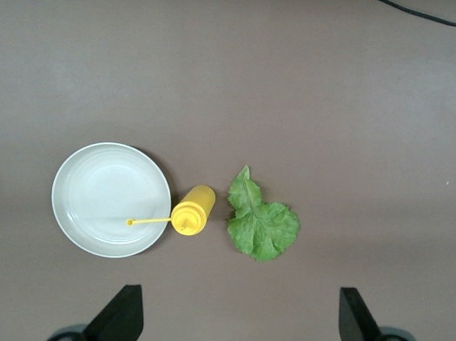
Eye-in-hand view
Input: In the unaltered camera image, is the yellow squeeze bottle at [189, 214] to the left or right of the gripper?
Output: left
Input: If I poke the right side of the yellow squeeze bottle at [189, 214], as seen in the image, does it move closer to the leaf at [262, 228]?
Output: no
